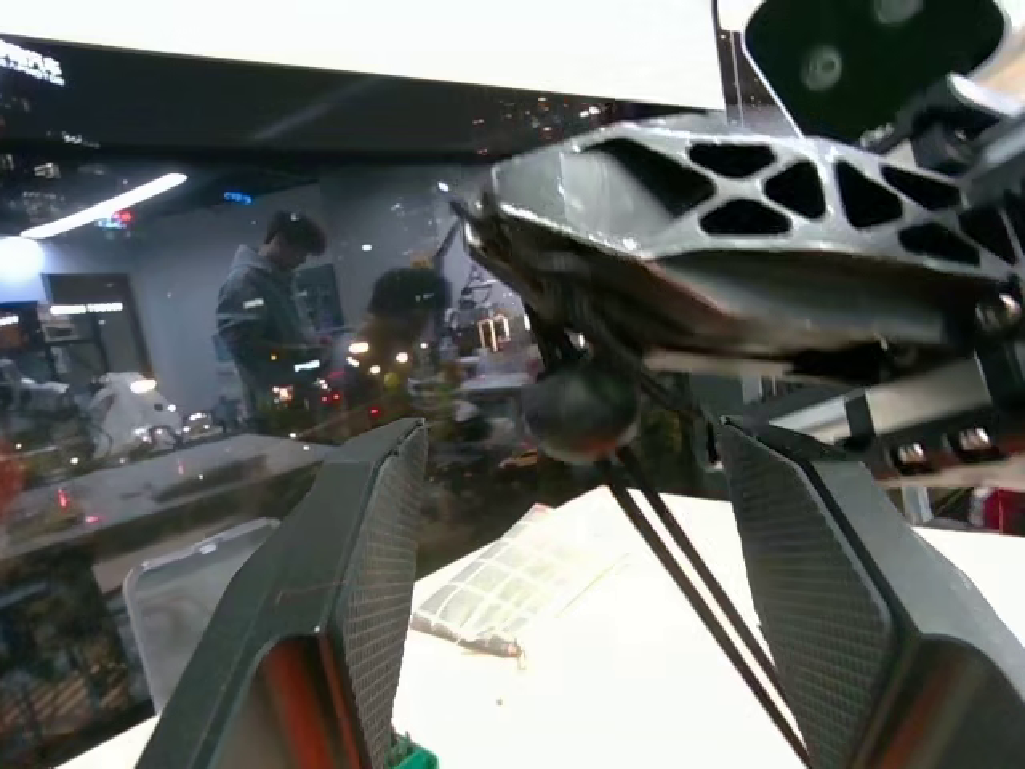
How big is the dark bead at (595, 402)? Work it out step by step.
Actual span ≈ 1.7 cm
Endpoints: (534, 440), (631, 381)
Span in pixels = sqrt((631 - 534)^2 + (440 - 381)^2) = 114 px
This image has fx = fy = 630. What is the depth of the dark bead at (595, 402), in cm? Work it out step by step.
Depth = focal length * actual span / span in pixels = 630 * 1.7 / 114 = 9.4 cm
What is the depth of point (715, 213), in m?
0.080
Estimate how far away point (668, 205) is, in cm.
8.0
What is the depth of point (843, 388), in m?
0.103
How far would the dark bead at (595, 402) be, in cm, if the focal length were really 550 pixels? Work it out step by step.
Depth = focal length * actual span / span in pixels = 550 * 1.7 / 114 = 8.2 cm
